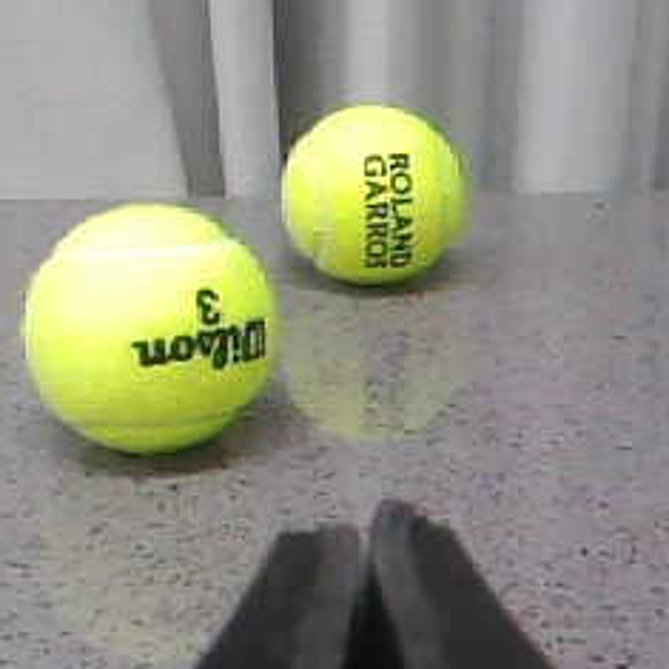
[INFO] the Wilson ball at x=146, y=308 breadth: 0.07 m
